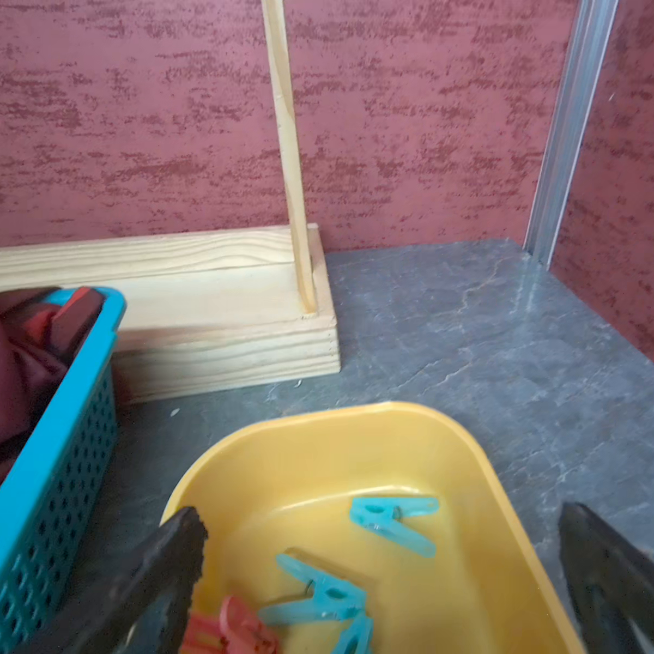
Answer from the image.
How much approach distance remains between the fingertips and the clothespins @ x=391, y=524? Roughly 85 millimeters ahead of the tips.
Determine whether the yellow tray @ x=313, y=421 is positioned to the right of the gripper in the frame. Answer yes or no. No.
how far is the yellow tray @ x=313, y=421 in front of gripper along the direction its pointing That'd be 108 millimeters.
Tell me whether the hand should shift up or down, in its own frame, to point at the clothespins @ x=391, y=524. To aim directly at the clothespins @ x=391, y=524, the end effector must shift, in its own frame, down.
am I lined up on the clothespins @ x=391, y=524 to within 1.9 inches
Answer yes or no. No.
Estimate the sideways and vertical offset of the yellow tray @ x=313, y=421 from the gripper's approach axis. Go 39 millimeters to the left and 60 millimeters down.
